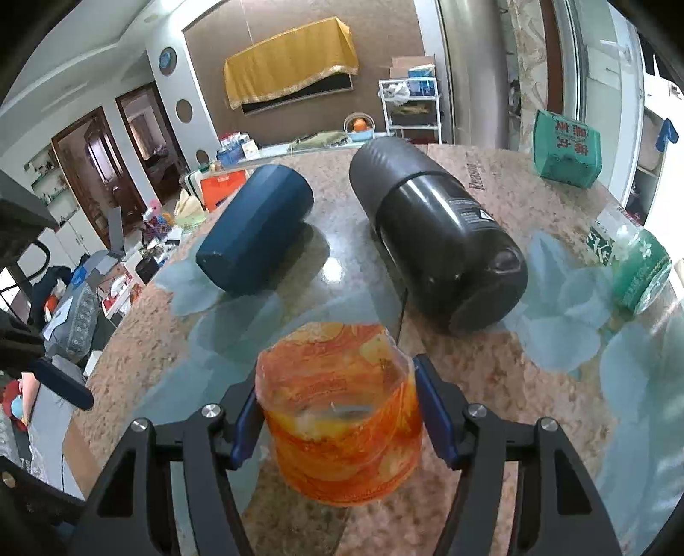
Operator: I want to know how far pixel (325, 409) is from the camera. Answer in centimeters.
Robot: 7.1 centimeters.
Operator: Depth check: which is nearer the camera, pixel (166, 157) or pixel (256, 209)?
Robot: Pixel (256, 209).
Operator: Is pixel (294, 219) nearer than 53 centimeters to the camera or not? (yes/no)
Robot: Yes.
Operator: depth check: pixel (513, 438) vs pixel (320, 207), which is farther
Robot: Pixel (320, 207).
